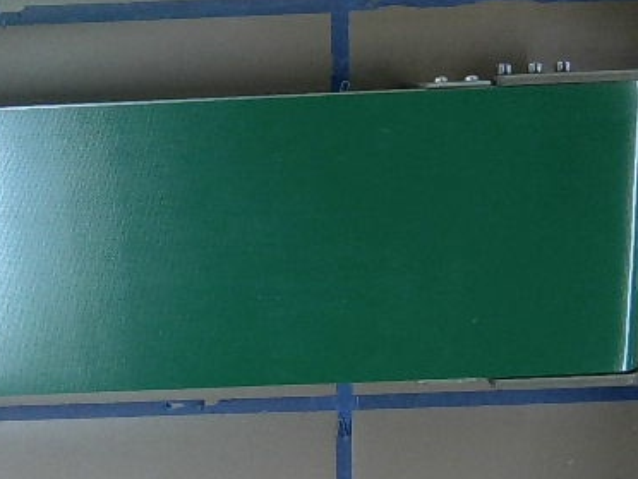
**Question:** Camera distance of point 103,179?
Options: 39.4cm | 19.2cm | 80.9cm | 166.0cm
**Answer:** 39.4cm

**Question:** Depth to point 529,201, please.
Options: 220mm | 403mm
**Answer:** 403mm

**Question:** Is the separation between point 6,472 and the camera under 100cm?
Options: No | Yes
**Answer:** Yes

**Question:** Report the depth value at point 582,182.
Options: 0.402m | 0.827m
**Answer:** 0.402m

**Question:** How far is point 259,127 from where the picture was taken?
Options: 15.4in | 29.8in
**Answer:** 15.4in

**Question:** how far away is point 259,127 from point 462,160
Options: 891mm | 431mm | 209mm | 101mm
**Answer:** 101mm

